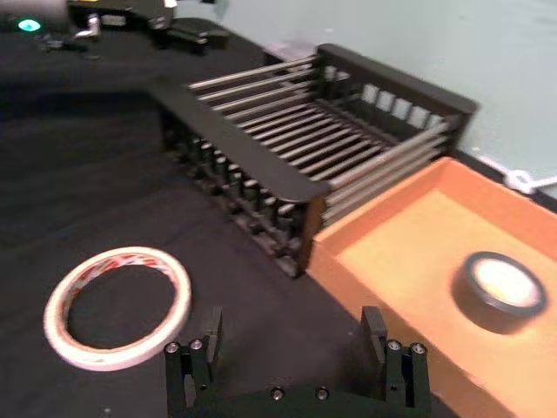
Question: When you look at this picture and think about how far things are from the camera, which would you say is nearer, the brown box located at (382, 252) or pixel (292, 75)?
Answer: the brown box located at (382, 252)

